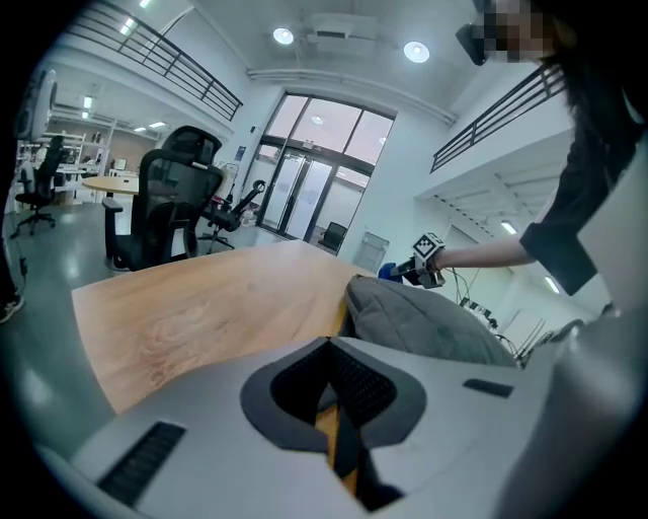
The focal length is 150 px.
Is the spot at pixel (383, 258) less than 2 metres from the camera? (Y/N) N.
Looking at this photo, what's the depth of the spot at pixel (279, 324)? 0.26 metres.
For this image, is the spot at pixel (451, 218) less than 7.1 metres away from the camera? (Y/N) Y.
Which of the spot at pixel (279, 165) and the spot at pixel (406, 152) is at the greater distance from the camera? The spot at pixel (279, 165).
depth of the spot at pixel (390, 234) 3.61 metres.
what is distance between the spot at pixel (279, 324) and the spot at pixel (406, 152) 4.62 metres.
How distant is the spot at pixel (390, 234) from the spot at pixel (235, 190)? 4.64 metres.
